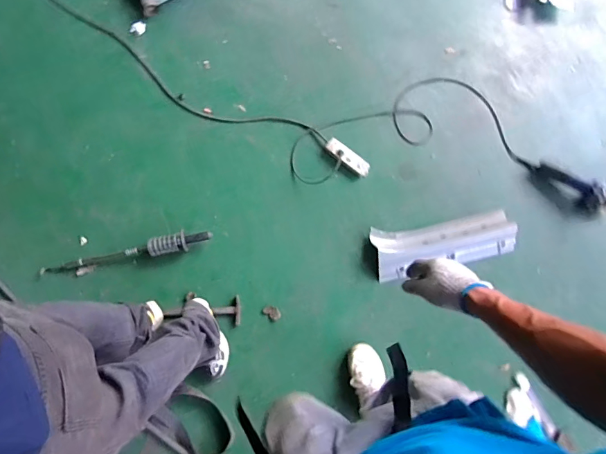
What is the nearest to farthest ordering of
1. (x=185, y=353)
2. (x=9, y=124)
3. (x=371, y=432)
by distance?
(x=371, y=432) → (x=185, y=353) → (x=9, y=124)

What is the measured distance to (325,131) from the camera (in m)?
1.512

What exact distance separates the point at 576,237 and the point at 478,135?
1.621 feet

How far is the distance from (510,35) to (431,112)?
0.472 meters

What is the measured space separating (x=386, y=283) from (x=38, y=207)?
4.263 feet

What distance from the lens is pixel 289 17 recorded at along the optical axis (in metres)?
1.533

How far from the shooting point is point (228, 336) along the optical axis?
136.5cm

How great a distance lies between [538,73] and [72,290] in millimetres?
1912

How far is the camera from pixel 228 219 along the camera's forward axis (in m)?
1.430

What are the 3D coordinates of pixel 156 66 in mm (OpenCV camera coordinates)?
(-582, -634, 1565)

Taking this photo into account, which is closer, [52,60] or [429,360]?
[429,360]

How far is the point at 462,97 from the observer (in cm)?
156.2

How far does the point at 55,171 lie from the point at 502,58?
1764 mm

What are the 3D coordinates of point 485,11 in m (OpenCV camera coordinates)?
(0.727, -0.865, 1.649)

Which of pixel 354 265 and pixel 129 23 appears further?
pixel 129 23

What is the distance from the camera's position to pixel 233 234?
141.5cm

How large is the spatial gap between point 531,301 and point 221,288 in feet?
3.528

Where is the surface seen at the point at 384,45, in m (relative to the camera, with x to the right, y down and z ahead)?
(0.315, -0.707, 1.583)

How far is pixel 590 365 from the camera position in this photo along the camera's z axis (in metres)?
0.430

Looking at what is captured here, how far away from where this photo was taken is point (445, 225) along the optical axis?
1.442 meters

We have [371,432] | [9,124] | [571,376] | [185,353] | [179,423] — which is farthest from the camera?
[9,124]

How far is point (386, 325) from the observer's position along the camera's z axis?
1406mm

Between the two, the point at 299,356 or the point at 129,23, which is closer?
the point at 299,356
